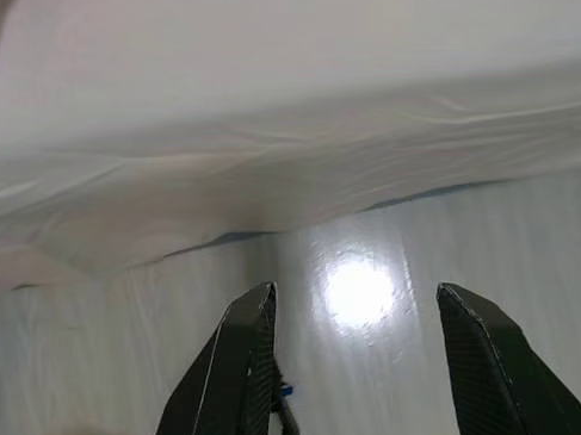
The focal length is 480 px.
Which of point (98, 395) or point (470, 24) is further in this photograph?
point (98, 395)

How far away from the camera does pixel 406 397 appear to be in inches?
26.66

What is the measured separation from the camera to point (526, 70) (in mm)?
283

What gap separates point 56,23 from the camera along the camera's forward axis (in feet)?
0.907

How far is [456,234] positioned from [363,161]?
1.308ft

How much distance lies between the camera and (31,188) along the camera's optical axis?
30.9 cm

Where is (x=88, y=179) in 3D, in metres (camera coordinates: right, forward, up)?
(-0.125, 0.310, 0.024)

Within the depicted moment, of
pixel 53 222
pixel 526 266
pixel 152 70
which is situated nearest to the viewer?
pixel 152 70

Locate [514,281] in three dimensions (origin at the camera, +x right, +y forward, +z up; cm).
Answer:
(32.6, 68.3, -9.3)

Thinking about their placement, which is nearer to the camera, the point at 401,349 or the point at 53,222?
the point at 53,222

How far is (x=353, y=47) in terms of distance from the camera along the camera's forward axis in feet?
0.912

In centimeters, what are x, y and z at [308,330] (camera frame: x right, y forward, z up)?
(2.6, 69.3, -16.3)

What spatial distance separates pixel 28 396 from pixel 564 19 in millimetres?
794

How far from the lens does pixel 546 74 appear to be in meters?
0.285

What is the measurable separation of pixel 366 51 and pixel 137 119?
136mm

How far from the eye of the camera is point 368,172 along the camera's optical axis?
0.380 m

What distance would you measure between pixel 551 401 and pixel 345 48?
0.243 m

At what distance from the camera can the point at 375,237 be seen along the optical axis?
0.700 meters

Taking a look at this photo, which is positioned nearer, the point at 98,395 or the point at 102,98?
the point at 102,98

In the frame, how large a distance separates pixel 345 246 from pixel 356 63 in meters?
0.441

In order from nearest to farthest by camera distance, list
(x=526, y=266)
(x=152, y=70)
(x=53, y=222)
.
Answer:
(x=152, y=70) < (x=53, y=222) < (x=526, y=266)

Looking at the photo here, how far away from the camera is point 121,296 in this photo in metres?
0.708
